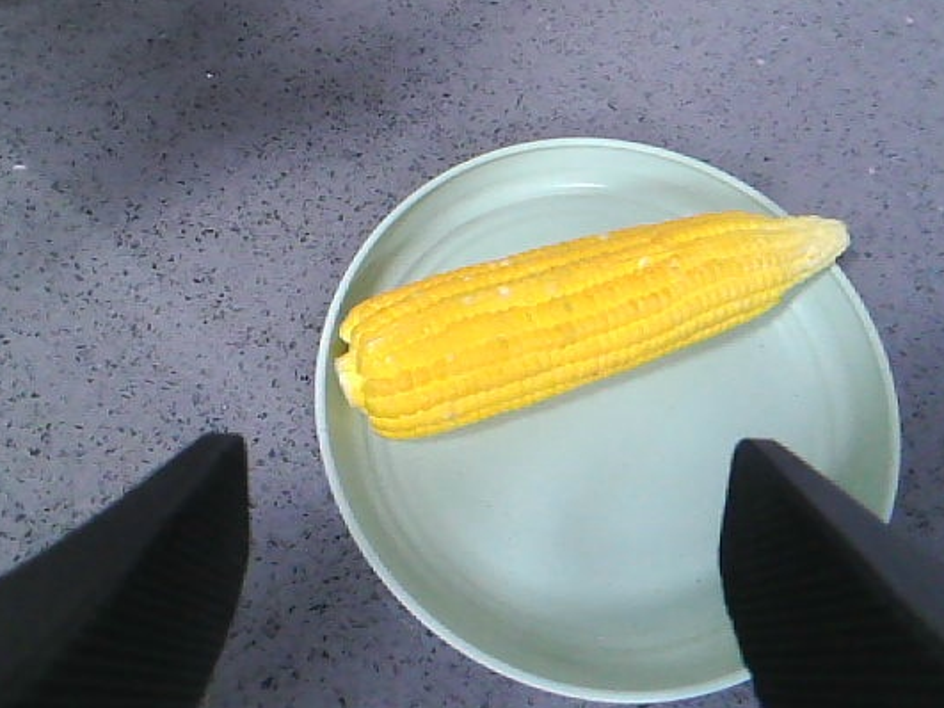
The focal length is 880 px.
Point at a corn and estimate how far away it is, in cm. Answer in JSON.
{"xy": [452, 349], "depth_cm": 26.8}
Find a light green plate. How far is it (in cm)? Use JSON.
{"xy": [548, 532], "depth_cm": 28.5}
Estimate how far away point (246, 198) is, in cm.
34.0
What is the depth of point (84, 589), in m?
0.078
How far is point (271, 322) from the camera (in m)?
0.318
